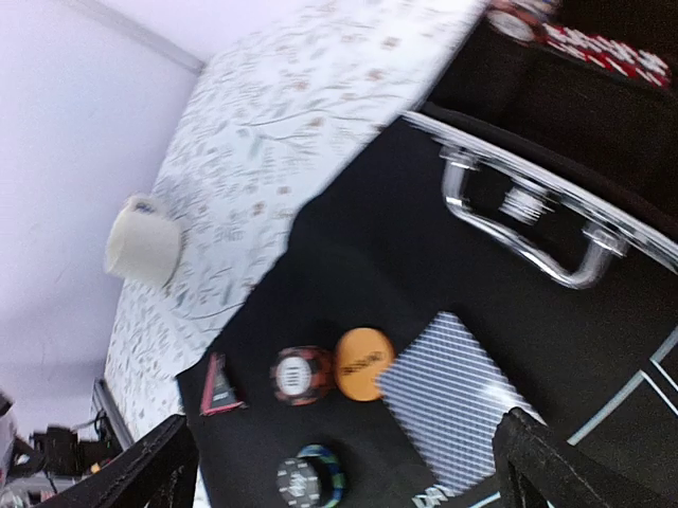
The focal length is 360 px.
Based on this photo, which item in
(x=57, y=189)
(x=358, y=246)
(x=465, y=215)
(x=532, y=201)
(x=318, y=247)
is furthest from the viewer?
(x=57, y=189)

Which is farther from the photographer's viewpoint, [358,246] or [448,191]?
[358,246]

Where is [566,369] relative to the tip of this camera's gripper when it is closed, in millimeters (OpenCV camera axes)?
(112, 7, 57)

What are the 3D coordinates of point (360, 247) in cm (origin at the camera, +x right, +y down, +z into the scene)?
(1.4, -0.3, 25.8)

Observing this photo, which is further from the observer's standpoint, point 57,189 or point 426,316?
point 57,189

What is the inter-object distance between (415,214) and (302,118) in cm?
19.2

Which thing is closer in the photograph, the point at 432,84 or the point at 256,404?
the point at 432,84

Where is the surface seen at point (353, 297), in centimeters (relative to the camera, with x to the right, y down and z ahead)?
(0.9, 3.2, 25.0)

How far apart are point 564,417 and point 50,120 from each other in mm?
823

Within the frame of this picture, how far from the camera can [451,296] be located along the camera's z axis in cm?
20.4

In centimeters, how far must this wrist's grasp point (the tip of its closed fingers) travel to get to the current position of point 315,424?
16.7

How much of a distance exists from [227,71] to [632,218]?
2.041 feet

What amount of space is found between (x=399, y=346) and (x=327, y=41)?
13.72 inches

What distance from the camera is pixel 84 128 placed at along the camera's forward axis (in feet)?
1.818

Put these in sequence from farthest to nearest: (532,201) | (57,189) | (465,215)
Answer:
(57,189) > (465,215) > (532,201)

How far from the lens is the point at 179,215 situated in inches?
19.62

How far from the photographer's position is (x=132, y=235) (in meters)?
0.409

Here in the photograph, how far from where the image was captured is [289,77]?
404mm

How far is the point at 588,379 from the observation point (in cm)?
14.2

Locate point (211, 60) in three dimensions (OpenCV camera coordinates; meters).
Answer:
(-0.270, -0.397, 0.646)

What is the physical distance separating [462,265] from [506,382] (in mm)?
74

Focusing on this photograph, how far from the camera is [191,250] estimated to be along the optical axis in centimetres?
44.3

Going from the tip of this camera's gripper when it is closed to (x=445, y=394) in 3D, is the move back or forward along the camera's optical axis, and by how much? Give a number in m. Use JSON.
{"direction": "forward", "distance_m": 0.084}

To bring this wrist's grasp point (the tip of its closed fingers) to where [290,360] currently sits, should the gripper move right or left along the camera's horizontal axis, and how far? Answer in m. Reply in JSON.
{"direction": "left", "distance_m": 0.035}

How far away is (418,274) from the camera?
0.222 m

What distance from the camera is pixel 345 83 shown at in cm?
33.0

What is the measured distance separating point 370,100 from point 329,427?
0.880ft
